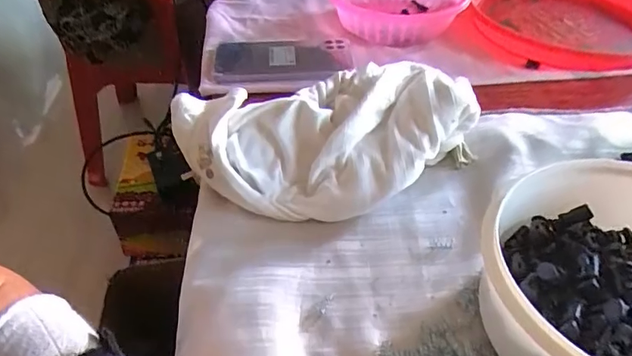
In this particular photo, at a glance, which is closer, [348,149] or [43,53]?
[348,149]

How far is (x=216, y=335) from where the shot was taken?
29.9 cm

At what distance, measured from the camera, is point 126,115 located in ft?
3.196

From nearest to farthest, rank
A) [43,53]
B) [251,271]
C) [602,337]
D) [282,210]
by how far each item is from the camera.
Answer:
[602,337]
[251,271]
[282,210]
[43,53]

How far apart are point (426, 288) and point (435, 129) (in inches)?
5.09

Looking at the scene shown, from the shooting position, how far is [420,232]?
14.80 inches

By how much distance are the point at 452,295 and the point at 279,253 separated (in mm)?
130

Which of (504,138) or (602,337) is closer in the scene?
(602,337)

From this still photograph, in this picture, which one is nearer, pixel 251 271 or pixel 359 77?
pixel 251 271

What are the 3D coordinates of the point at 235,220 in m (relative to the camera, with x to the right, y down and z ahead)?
(-0.069, 0.036, 0.384)

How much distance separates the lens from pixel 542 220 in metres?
0.332

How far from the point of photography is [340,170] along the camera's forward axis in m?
0.386

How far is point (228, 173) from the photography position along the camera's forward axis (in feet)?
1.226

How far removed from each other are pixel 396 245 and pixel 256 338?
13.4 centimetres

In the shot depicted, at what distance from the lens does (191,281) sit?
0.341 m

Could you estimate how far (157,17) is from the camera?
73.1 cm

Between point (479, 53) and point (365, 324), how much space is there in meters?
0.502

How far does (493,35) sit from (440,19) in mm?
130

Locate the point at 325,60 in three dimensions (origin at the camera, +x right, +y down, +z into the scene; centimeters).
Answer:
(1.2, -16.4, 64.2)

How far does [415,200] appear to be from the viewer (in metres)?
0.397

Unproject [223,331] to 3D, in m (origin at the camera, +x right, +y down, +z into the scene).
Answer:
(-0.061, 0.102, 0.300)

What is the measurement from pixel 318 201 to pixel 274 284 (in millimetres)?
84

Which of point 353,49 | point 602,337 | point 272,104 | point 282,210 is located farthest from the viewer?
point 353,49
